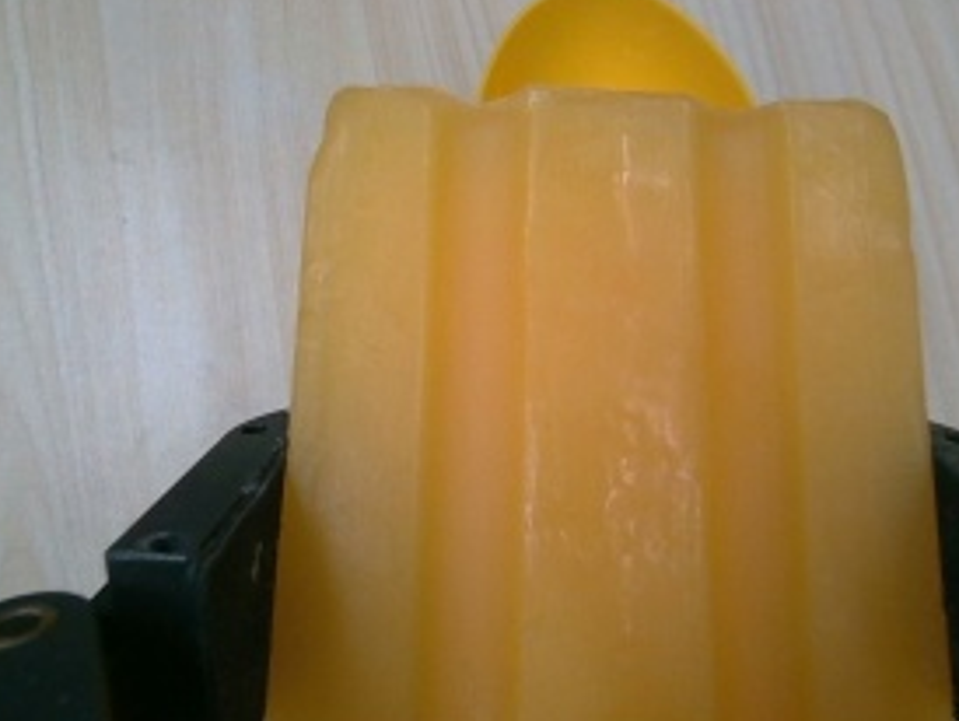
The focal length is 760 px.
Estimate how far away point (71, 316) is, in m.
0.221
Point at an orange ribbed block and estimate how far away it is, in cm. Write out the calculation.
Position in the image: (607, 586)
Edges: (292, 453), (925, 453)
Span in the image = 925 - 292 = 633 px
Real span: about 6.7 cm
Depth = focal length * real span / span in the image = 760 * 6.7 / 633 = 8.0 cm
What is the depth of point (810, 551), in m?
0.077
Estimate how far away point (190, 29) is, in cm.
24.3
